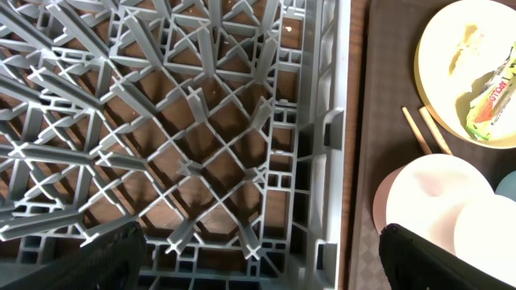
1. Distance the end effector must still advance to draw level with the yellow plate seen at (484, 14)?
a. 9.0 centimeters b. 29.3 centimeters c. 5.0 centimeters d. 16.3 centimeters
b.
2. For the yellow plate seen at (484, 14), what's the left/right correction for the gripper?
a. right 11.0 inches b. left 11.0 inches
a.
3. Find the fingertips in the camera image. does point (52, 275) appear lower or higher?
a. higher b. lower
b.
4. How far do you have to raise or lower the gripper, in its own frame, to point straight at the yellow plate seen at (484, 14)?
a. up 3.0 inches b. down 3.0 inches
a.
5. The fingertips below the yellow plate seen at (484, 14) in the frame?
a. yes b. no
a.
